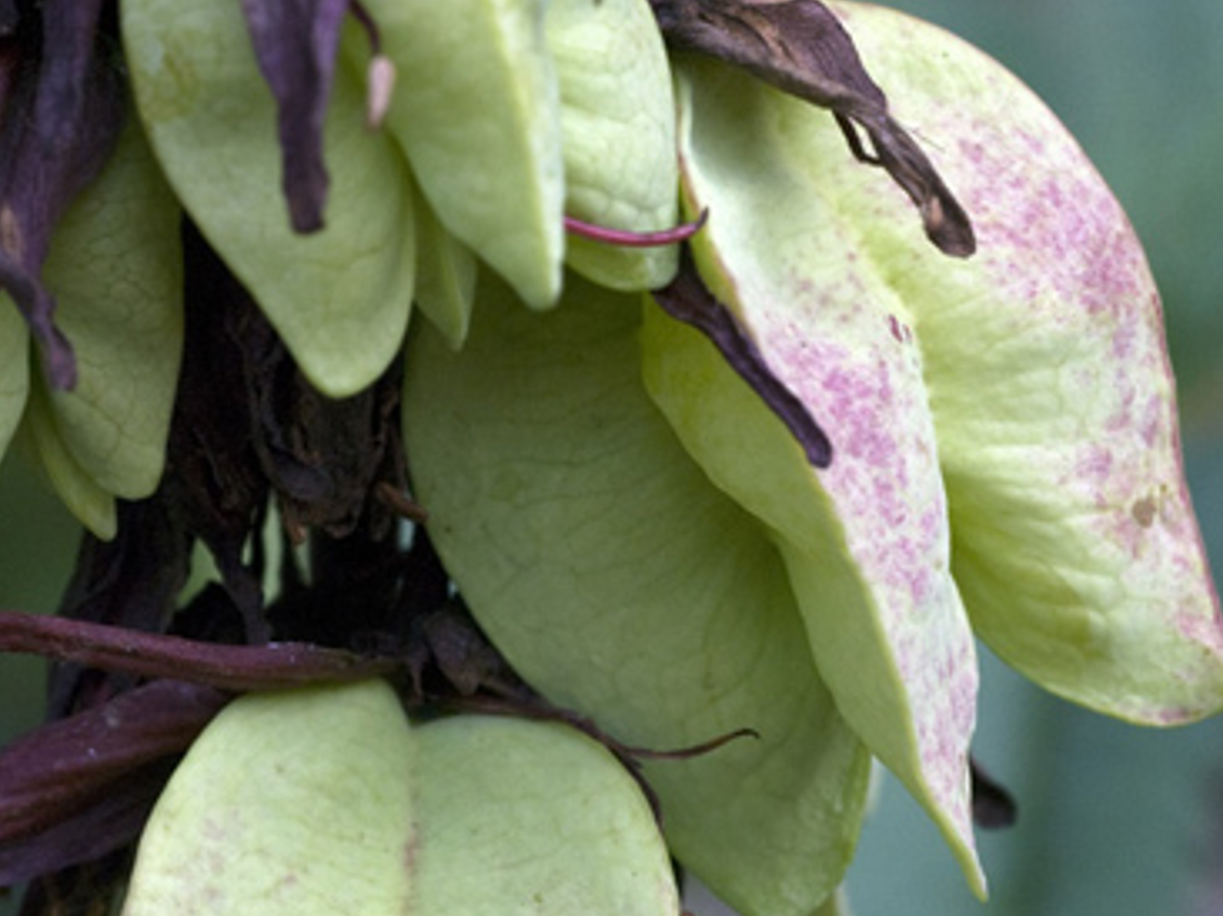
Query: What distance separates the thin red stalk at (148, 653) from the pale green seed pod at (867, 429)? Measure in inches. Tell me briefly.
Result: Straight line: 1.5 in.
Query: Camera distance of the pale green seed pod at (867, 429)? Measure in inches. Tell me briefly.
Result: Looks like 7.2 in.
Query: So how far is the point at (509, 680) from the point at (502, 800)? Measure in inches. Tell me briefly.
Result: 0.4 in
Query: how far apart the point at (121, 265) and the point at (319, 590)
Measure in inches. Tell me briefly.
Result: Somewhere around 1.2 in.
